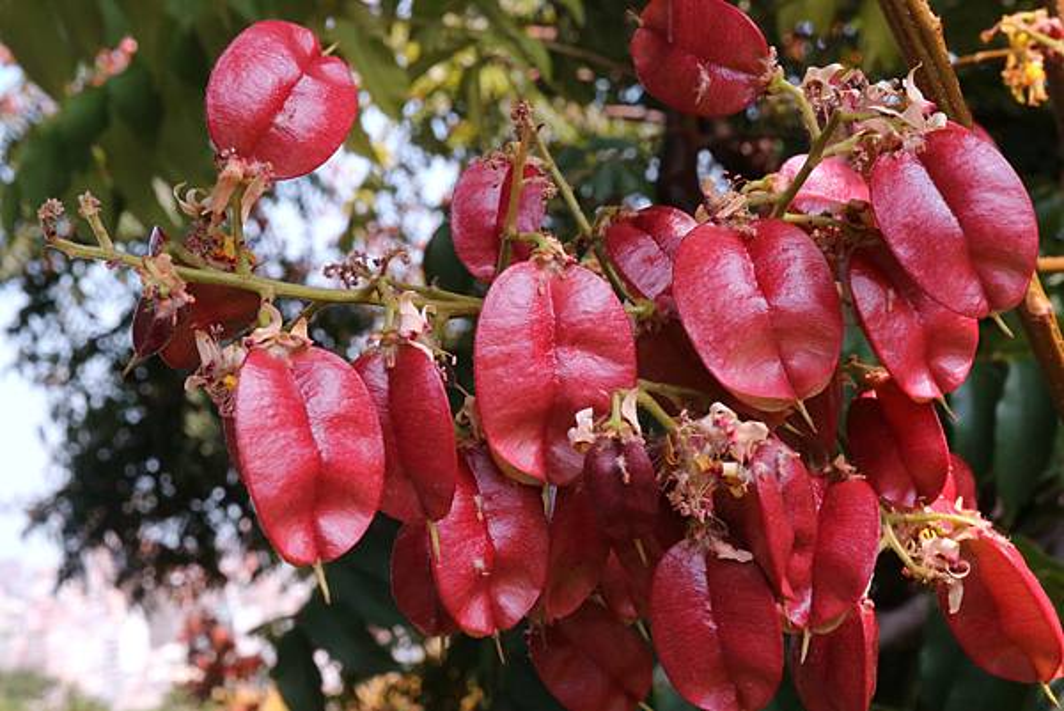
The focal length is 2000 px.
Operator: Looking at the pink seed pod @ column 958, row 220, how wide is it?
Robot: 31 millimeters.
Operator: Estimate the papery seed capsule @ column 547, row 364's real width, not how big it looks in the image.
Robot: 33 millimeters.
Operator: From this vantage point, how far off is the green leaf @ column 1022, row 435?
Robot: 712 millimeters.
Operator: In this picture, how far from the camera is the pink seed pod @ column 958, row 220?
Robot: 426 millimeters.
